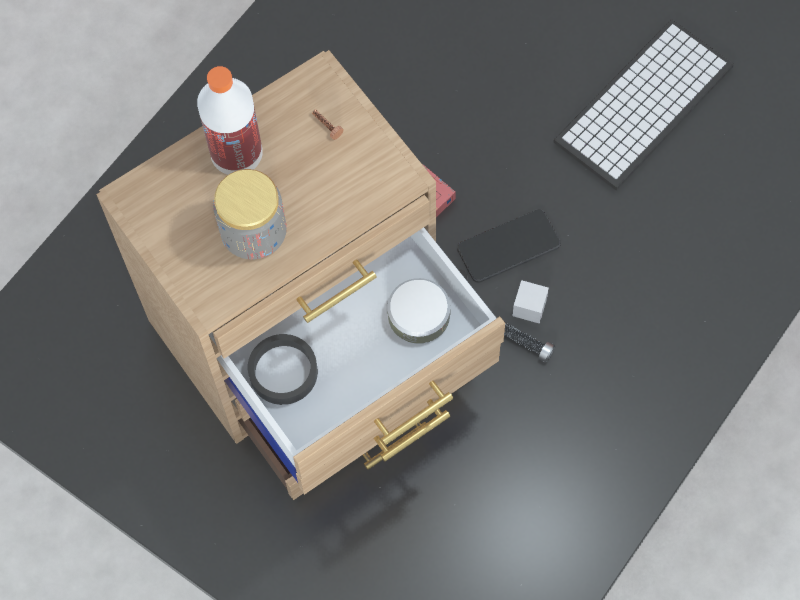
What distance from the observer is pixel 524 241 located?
2618 mm

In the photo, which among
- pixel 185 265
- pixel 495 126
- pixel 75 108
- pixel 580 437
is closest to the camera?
pixel 185 265

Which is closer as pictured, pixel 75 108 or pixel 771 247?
pixel 771 247

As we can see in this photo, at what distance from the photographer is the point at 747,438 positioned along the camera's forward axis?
3.372m

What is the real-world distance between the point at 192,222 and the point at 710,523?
1.540m

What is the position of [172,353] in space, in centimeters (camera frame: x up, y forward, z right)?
(-8.2, 255.9, -34.8)

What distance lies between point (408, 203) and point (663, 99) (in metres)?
0.693

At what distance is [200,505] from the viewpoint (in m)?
2.470

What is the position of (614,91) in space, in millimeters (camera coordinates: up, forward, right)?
(337, 2708, 347)

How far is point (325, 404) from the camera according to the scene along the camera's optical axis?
7.354 ft

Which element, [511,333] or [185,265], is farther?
[511,333]

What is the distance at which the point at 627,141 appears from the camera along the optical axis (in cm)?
267.3

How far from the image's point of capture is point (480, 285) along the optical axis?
2599mm

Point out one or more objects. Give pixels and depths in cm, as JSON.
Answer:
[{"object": "can", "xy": [418, 310], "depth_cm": 225.4}]

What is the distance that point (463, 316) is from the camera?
2.287 m

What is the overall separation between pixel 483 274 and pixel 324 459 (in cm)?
52.5

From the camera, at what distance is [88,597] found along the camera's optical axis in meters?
3.270

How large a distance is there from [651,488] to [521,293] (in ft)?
1.152
